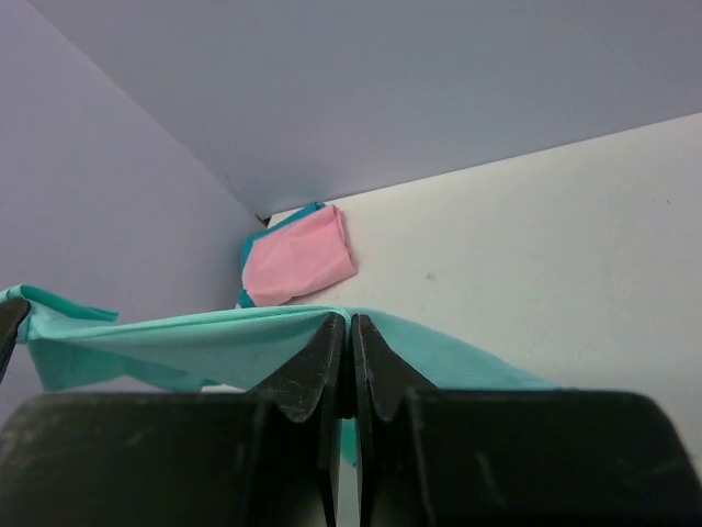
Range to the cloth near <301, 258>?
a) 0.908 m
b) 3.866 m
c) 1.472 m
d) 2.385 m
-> a)
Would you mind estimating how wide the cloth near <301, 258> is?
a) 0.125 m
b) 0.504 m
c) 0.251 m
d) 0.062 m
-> c)
